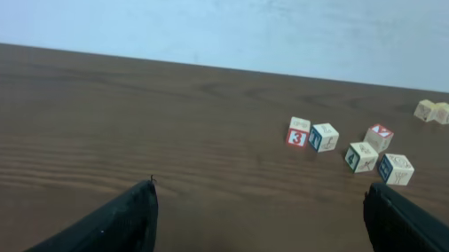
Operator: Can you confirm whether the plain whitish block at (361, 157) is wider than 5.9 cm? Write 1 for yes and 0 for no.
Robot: 0
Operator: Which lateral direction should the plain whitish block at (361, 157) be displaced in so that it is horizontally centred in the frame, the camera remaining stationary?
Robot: Left.
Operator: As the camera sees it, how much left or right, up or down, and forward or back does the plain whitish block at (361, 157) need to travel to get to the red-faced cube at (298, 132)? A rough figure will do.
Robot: Left: 8 cm, up: 3 cm and forward: 3 cm.
